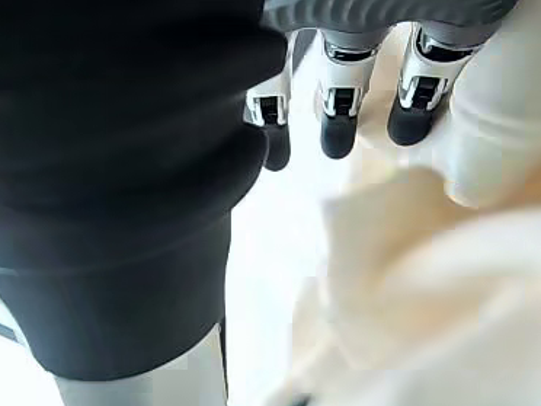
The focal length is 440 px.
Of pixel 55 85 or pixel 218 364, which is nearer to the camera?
pixel 55 85

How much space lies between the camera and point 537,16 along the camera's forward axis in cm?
11.1

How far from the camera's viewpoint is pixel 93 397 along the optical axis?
0.074 m

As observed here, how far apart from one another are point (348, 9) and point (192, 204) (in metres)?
0.056

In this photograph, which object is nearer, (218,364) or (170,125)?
(170,125)

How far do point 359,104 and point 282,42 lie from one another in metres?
0.086

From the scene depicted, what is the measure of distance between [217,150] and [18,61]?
26 millimetres

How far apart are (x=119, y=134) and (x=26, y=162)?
0.037 feet

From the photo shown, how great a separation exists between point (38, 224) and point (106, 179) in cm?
1.1

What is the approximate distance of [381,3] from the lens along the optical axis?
0.085 metres

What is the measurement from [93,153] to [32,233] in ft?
0.049

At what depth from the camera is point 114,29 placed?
0.051 meters

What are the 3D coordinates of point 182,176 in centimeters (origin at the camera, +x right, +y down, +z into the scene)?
(-1.2, -0.4, 6.0)

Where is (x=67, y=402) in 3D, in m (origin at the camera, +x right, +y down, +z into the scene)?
(-0.034, 0.033, 0.076)

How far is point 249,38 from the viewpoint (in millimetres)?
62

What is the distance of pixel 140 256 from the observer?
0.204 feet

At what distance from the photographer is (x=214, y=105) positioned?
0.197ft

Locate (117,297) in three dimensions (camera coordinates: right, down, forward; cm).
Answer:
(-2.2, 1.4, 6.5)

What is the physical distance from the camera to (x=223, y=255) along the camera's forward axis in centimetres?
7.5

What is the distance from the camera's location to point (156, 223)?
60mm

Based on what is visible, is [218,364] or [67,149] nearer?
[67,149]
